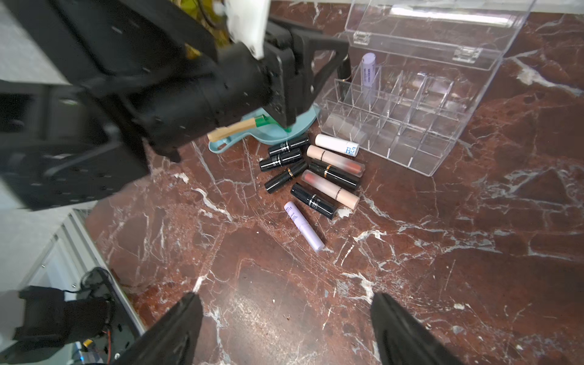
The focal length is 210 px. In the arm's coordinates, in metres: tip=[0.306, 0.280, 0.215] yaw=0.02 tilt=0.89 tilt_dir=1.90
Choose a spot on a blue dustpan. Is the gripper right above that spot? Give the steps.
Blue dustpan: at (270, 134)
Going straight down, the gripper lands at: (339, 280)
Offset right in the picture ≈ -0.107 m
Offset up in the picture ≈ 0.233 m
Picture right, in the arm's axes = (cos(yaw), sin(yaw)) = (cos(0.02), sin(0.02)) = (1.000, 0.020)
Picture up, in the arm's axes = (-sin(yaw), cos(yaw)) = (-0.020, 1.000)
Move = offset right × picture right + offset up × picture up = -0.107 × (1.000, 0.020) + 0.233 × (-0.020, 1.000) = (-0.112, 0.231) m
Target = tip + move = (0.306, 0.280) + (-0.112, 0.231) = (0.194, 0.511) m
Distance to move = √((-0.112)² + 0.231²) = 0.257 m
Lined up (within 0.02 m)? 0.257 ≥ 0.02, so no
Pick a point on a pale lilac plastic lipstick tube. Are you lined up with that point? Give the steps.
Pale lilac plastic lipstick tube: at (299, 219)
Going straight down, the gripper lands at: (339, 280)
Offset right in the picture ≈ -0.051 m
Offset up in the picture ≈ 0.077 m
Picture right, in the arm's axes = (cos(yaw), sin(yaw)) = (cos(0.02), sin(0.02)) = (1.000, 0.020)
Picture up, in the arm's axes = (-sin(yaw), cos(yaw)) = (-0.020, 1.000)
Move = offset right × picture right + offset up × picture up = -0.051 × (1.000, 0.020) + 0.077 × (-0.020, 1.000) = (-0.053, 0.076) m
Target = tip + move = (0.306, 0.280) + (-0.053, 0.076) = (0.253, 0.356) m
Distance to move = √((-0.053)² + 0.076²) = 0.093 m
Lined up (within 0.02 m)? 0.093 ≥ 0.02, so no
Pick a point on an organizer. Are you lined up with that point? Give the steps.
Organizer: at (439, 44)
Going straight down, the gripper lands at: (339, 280)
Offset right in the picture ≈ 0.140 m
Offset up in the picture ≈ 0.233 m
Picture right, in the arm's axes = (cos(yaw), sin(yaw)) = (cos(0.02), sin(0.02)) = (1.000, 0.020)
Picture up, in the arm's axes = (-sin(yaw), cos(yaw)) = (-0.020, 1.000)
Move = offset right × picture right + offset up × picture up = 0.140 × (1.000, 0.020) + 0.233 × (-0.020, 1.000) = (0.135, 0.236) m
Target = tip + move = (0.306, 0.280) + (0.135, 0.236) = (0.441, 0.516) m
Distance to move = √(0.135² + 0.236²) = 0.272 m
Lined up (within 0.02 m)? 0.272 ≥ 0.02, so no
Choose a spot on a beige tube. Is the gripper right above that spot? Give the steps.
Beige tube: at (333, 190)
Going straight down, the gripper lands at: (339, 280)
Offset right in the picture ≈ 0.002 m
Offset up in the picture ≈ 0.113 m
Picture right, in the arm's axes = (cos(yaw), sin(yaw)) = (cos(0.02), sin(0.02)) = (1.000, 0.020)
Picture up, in the arm's axes = (-sin(yaw), cos(yaw)) = (-0.020, 1.000)
Move = offset right × picture right + offset up × picture up = 0.002 × (1.000, 0.020) + 0.113 × (-0.020, 1.000) = (0.000, 0.113) m
Target = tip + move = (0.306, 0.280) + (0.000, 0.113) = (0.306, 0.393) m
Distance to move = √(0.000² + 0.113²) = 0.113 m
Lined up (within 0.02 m)? 0.113 ≥ 0.02, so no
